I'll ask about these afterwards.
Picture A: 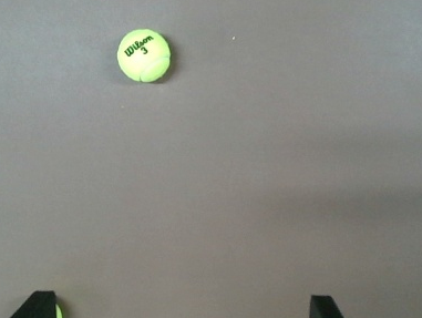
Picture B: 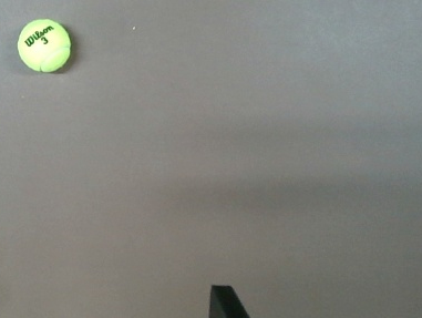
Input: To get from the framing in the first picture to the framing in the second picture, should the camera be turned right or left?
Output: right
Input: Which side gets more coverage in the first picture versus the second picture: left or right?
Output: left
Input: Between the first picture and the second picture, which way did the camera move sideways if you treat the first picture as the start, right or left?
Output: right
